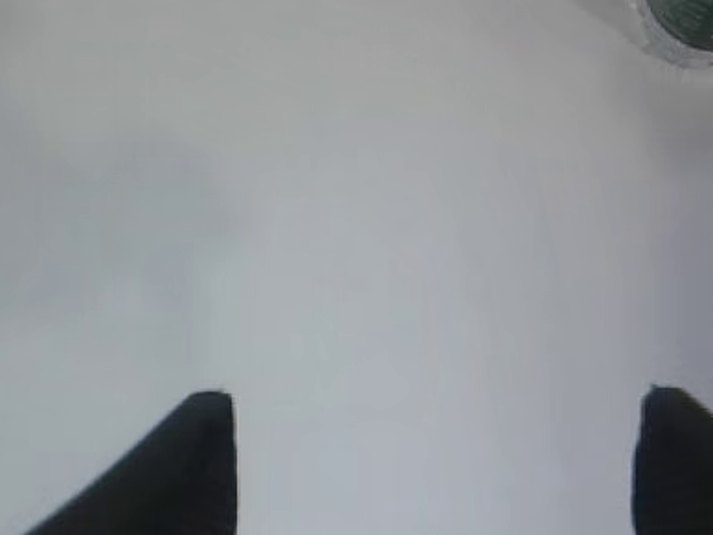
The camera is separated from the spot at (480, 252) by 36.9 centimeters.
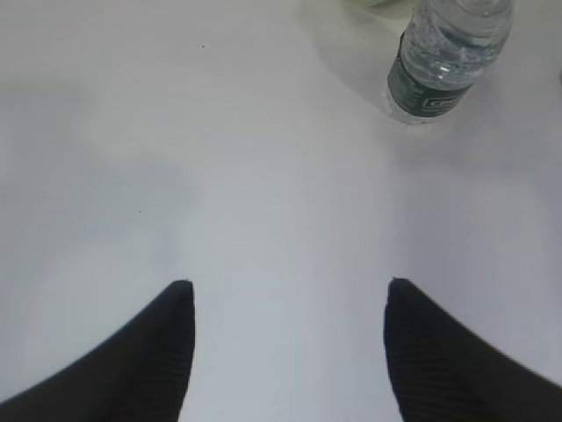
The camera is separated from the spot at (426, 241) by 35.8 centimeters.
